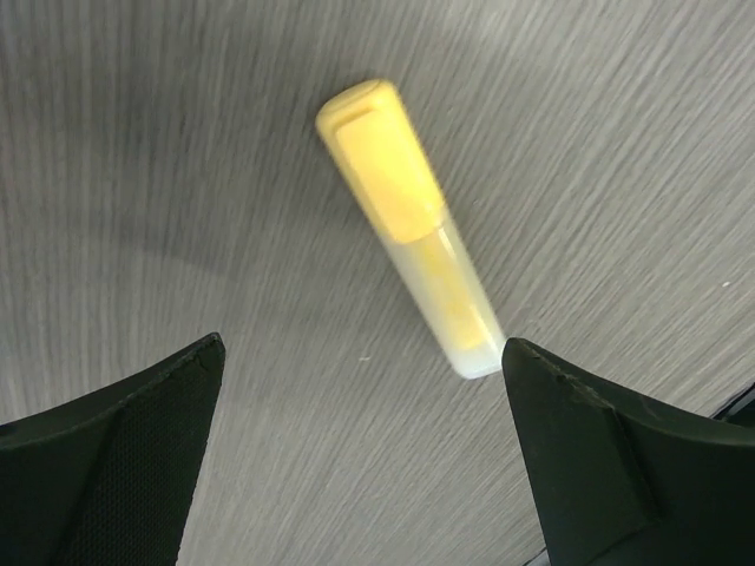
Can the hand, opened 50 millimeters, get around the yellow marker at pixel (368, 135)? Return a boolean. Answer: True
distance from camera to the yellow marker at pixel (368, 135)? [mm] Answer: 123 millimeters or so.
